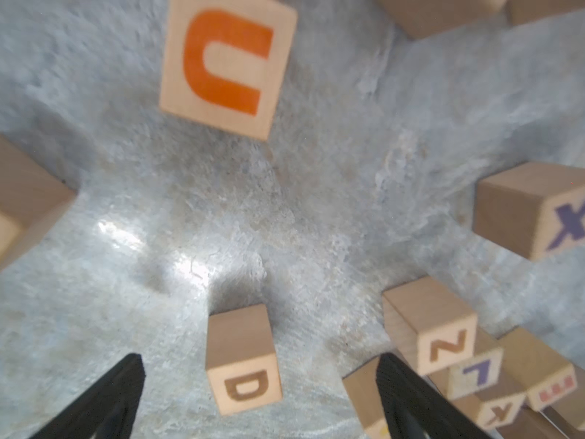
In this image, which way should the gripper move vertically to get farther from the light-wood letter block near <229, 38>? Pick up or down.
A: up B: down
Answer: B
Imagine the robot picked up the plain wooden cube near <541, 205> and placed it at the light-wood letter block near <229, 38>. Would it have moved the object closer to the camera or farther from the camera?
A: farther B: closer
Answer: B
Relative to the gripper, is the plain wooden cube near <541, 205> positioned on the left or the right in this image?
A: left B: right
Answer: B
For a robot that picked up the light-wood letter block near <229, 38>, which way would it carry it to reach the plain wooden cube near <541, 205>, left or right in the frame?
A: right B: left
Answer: A
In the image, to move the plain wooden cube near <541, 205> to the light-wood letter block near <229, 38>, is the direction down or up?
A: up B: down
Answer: A
